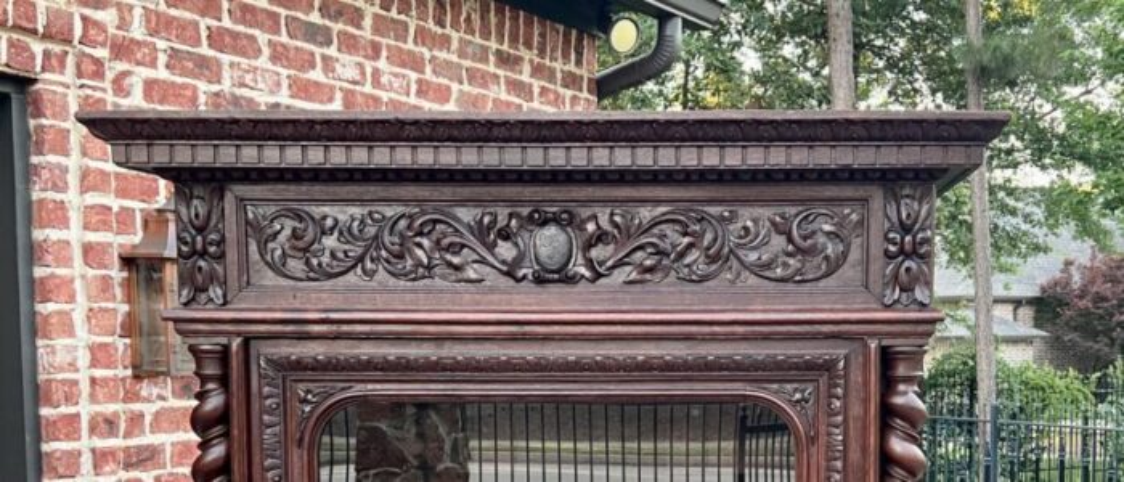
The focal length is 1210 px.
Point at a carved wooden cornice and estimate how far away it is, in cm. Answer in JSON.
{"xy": [548, 143], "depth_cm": 183.3}
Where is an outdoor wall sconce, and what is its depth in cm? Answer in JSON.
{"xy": [154, 298], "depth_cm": 272.7}
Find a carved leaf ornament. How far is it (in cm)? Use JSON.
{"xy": [556, 245], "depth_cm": 190.2}
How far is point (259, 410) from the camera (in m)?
1.933
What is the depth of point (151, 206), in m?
2.762
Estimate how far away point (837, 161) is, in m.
1.823
